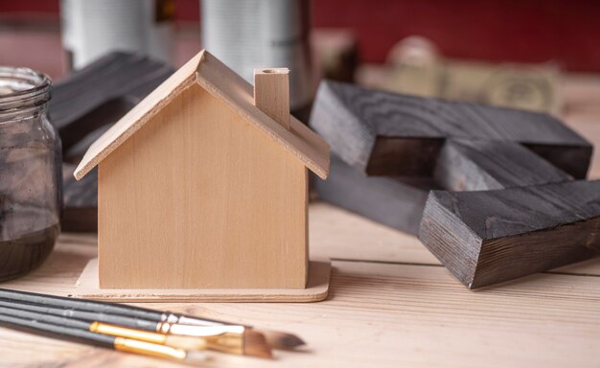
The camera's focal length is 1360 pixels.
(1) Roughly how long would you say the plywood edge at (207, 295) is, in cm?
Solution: 11.4 cm
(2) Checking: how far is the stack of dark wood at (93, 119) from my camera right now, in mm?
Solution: 719 mm
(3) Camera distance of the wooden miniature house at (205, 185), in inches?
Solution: 23.2 in
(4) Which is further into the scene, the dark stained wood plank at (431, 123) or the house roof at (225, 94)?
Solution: The dark stained wood plank
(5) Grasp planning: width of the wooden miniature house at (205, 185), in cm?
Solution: 11.4 cm
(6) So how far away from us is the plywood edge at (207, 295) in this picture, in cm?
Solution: 59.9 cm
